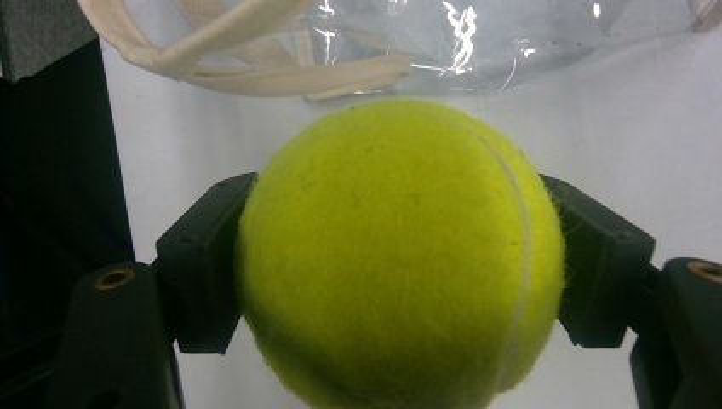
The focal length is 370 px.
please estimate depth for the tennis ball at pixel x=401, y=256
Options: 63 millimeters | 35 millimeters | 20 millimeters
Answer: 63 millimeters
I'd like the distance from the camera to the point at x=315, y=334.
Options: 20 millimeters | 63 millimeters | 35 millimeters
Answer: 63 millimeters
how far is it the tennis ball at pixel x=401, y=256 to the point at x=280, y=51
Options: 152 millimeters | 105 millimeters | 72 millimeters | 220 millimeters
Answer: 220 millimeters
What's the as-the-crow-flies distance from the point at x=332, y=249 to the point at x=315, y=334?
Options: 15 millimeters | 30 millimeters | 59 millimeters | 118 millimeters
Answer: 15 millimeters
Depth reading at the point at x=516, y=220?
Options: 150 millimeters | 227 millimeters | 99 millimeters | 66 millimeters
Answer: 66 millimeters
